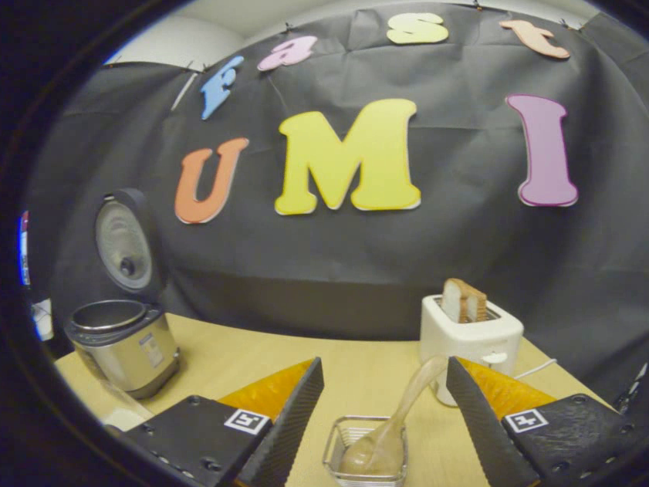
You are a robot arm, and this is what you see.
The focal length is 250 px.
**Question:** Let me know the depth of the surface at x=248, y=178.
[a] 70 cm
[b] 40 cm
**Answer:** a

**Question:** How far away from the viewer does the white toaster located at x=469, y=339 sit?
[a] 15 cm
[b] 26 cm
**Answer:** b

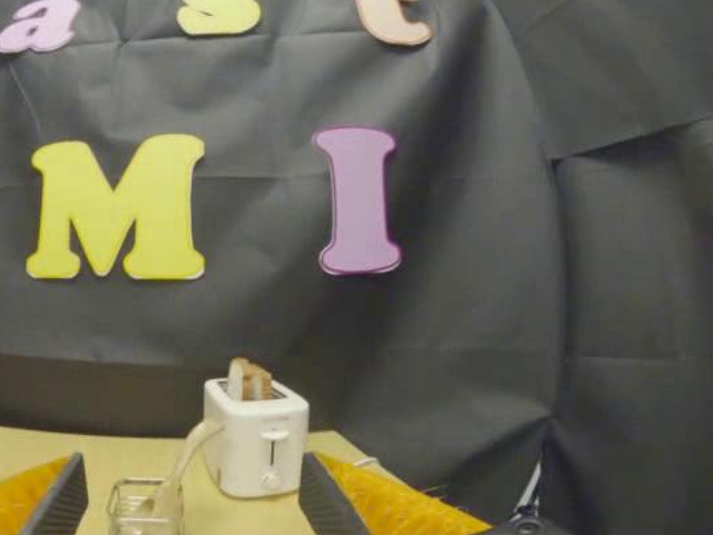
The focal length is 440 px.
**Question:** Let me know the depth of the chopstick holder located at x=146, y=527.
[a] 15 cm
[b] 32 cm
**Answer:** b

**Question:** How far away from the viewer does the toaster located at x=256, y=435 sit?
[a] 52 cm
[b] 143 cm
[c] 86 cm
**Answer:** a

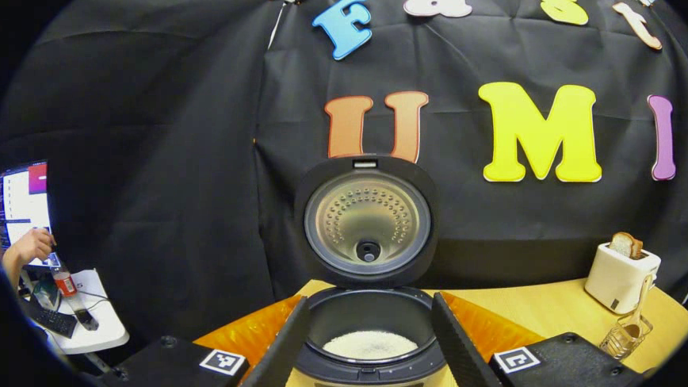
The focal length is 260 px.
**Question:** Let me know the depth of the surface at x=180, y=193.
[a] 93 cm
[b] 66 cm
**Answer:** b

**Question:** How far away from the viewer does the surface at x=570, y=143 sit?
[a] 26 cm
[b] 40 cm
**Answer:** b

